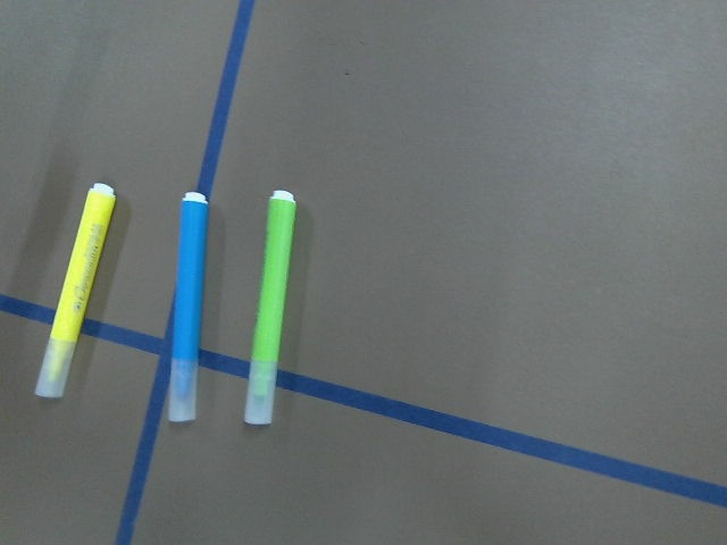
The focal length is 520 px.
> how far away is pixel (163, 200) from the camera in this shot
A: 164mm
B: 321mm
B
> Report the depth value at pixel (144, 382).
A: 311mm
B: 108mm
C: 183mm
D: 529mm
A
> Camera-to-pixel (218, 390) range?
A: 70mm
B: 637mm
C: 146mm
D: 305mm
D
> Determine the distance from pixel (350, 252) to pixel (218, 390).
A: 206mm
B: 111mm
B
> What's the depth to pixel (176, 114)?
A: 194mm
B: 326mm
B
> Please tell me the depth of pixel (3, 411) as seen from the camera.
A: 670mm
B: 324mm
B
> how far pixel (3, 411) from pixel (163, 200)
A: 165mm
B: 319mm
A
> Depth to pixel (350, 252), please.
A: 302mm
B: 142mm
A
